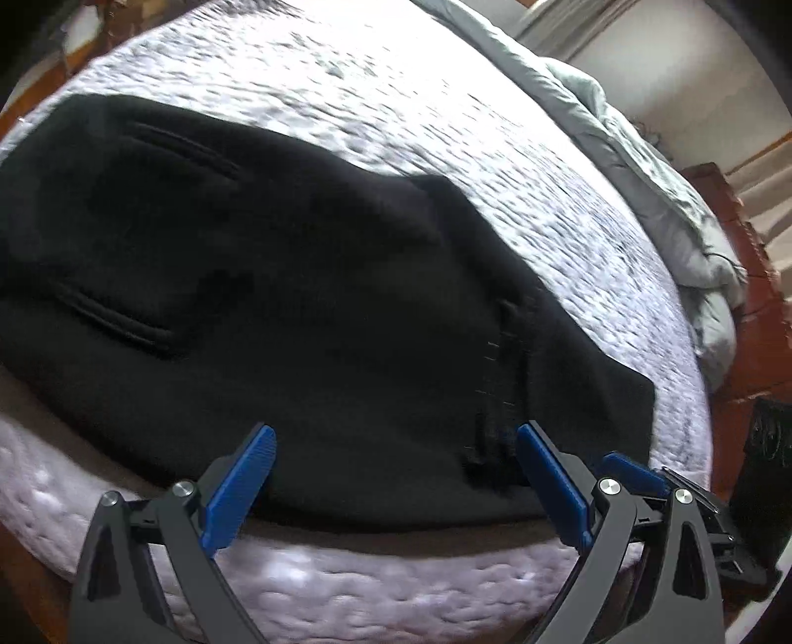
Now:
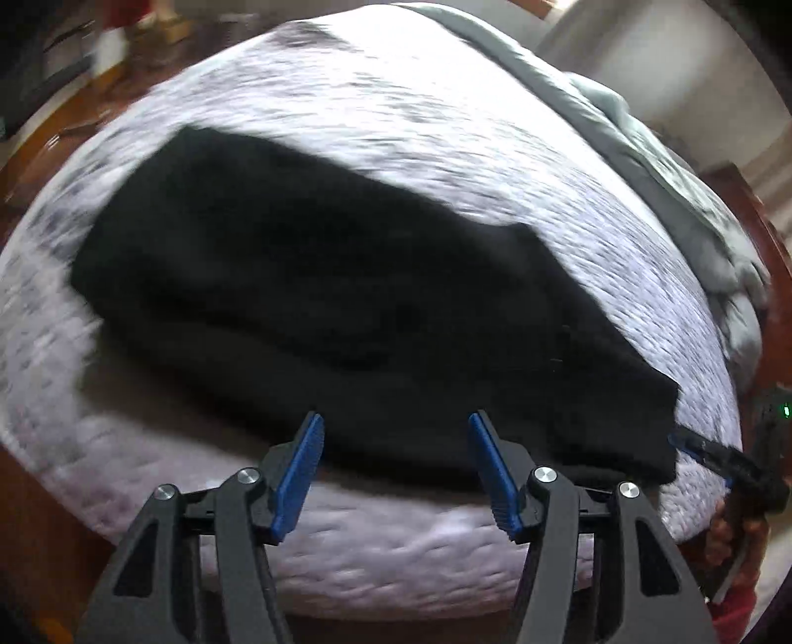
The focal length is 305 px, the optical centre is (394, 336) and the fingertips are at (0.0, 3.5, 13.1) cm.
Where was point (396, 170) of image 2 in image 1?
[289, 122]
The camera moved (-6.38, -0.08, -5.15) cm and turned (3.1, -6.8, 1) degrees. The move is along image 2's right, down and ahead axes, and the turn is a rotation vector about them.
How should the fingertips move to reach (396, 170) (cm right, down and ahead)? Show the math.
Same point in image 1: (289, 122)
Lens distortion: too large to triangulate
Estimated depth ≈ 24.1 cm
Right of the camera ≈ 0.2 cm
Down from the camera ≈ -14.7 cm
Offset = (right, down, depth) − fingertips = (0.2, -14.7, 24.1) − (0.0, 3.5, 13.1) = (0.2, -18.2, 11.0) cm
Is that point where the fingertips would close? no
